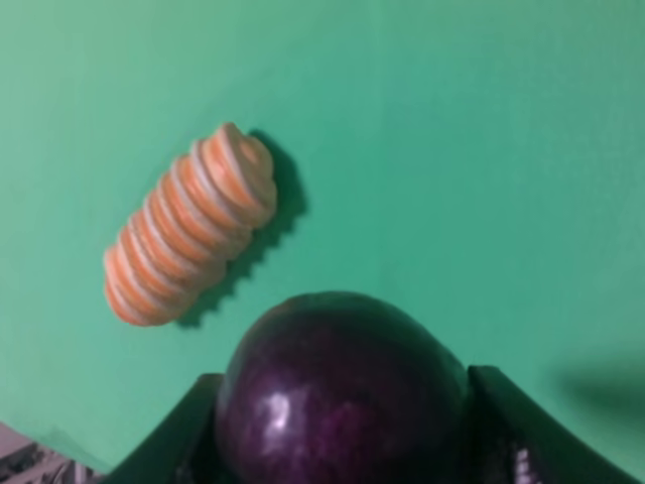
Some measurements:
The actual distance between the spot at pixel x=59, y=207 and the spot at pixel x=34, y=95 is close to 0.082 m.
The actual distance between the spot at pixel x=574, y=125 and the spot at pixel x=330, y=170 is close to 0.122 m.
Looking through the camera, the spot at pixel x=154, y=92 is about 0.381 m away.
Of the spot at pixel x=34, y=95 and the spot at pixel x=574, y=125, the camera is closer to the spot at pixel x=574, y=125.
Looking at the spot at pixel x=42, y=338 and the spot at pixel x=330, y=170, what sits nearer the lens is the spot at pixel x=330, y=170.
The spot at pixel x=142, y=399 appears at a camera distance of 0.423 m.
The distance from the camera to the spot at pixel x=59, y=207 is 0.442 m.
